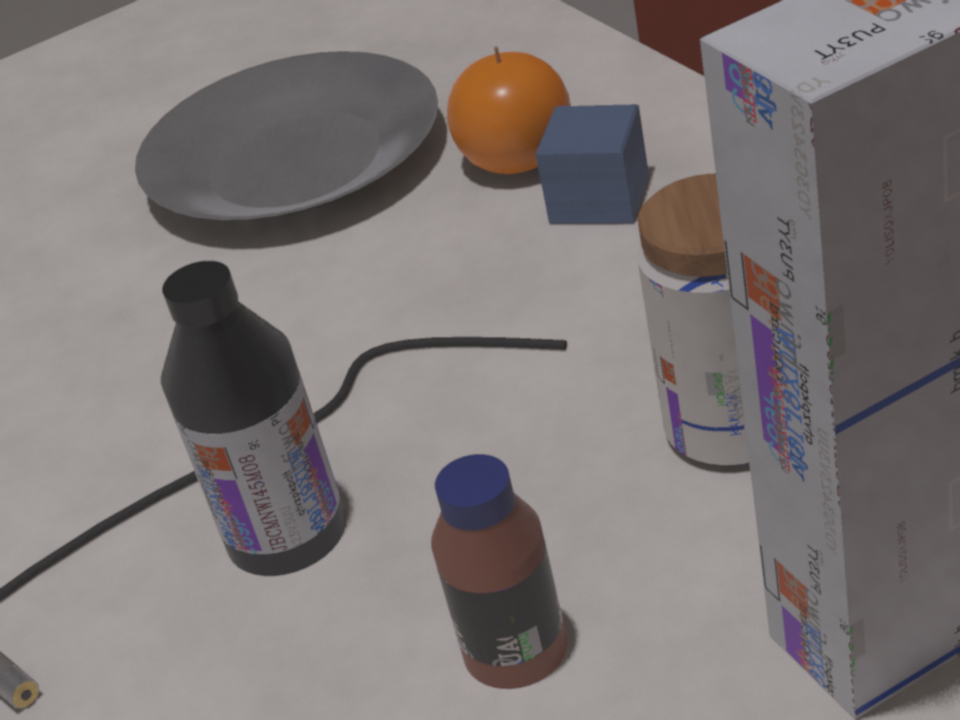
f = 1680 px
Prompt: What distance is the battery @ 16,684 from the camera at? Use a full sentence.
Response: The battery @ 16,684 sits 74.0 centimetres from the camera.

Prompt: What distance is the bottle @ 496,575 from the camera at? Use a full sentence.
Response: The bottle @ 496,575 sits 66.3 centimetres from the camera.

Prompt: What distance is the spot at pixel 438,381 from the camera at? Use a full sentence.
Response: The spot at pixel 438,381 sits 87.4 centimetres from the camera.

